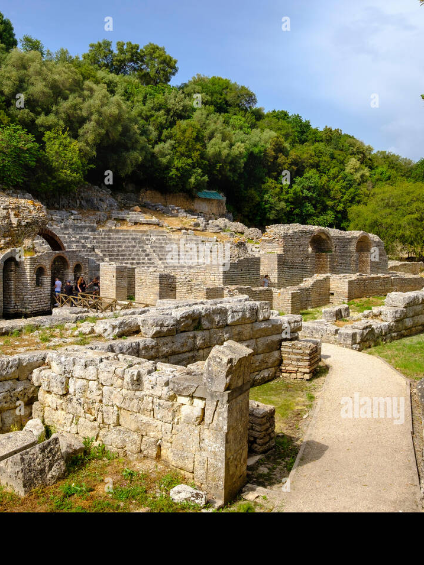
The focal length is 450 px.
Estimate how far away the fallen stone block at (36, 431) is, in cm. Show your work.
Endpoints: (26, 422), (45, 438)
Physical size ≈ 29.3 cm
Size in the image = sqrt((45 - 26)^2 + (438 - 422)^2) = 25 px
Distance from the camera = focal length * physical size / size in the image = 450 * 29.3 / 25 = 527.4 cm
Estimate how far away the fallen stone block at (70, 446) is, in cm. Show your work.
Endpoints: (57, 432), (67, 461)
Physical size ≈ 33.8 cm
Size in the image = sqrt((67 - 57)^2 + (461 - 432)^2) = 31 px
Distance from the camera = focal length * physical size / size in the image = 450 * 33.8 / 31 = 490.6 cm
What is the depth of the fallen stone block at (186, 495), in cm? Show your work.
Endpoints: (170, 491), (207, 498)
Physical size ≈ 35.6 cm
Size in the image = sqrt((207 - 170)^2 + (498 - 491)^2) = 38 px
Distance from the camera = focal length * physical size / size in the image = 450 * 35.6 / 38 = 421.6 cm
